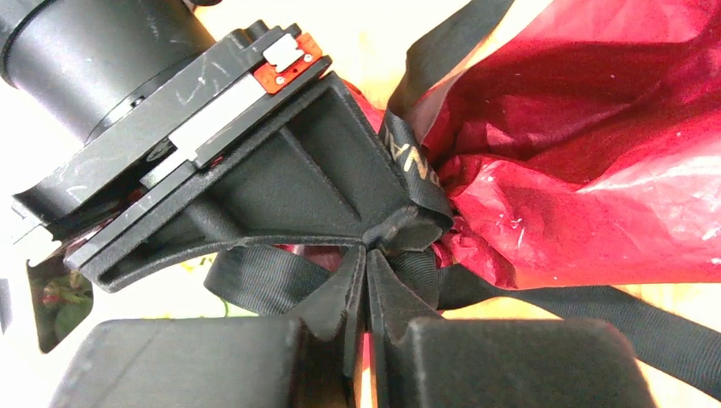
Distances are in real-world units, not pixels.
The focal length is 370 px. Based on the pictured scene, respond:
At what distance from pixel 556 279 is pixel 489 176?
0.041 metres

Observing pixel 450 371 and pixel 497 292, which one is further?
pixel 497 292

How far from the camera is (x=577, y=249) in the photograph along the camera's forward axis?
10.8cm

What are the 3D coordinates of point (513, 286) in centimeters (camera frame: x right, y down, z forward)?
(5.7, 3.1, 14.4)

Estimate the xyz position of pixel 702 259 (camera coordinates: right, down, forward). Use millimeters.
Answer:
(84, 13, 90)

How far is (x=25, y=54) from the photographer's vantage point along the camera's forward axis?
0.323 ft

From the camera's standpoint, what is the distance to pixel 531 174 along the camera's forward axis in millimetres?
115

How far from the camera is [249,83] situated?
0.100m

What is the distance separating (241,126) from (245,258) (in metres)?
0.062

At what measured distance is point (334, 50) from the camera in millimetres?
301

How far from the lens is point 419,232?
5.83 inches

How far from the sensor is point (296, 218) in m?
0.131

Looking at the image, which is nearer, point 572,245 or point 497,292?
point 572,245

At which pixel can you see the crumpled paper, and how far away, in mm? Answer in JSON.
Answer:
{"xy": [579, 170], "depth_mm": 113}

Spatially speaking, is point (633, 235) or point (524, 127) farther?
point (524, 127)

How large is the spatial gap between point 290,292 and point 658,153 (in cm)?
12.3

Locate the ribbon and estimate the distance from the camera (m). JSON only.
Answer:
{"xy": [255, 280], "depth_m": 0.141}

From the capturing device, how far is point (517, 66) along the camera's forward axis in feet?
0.380
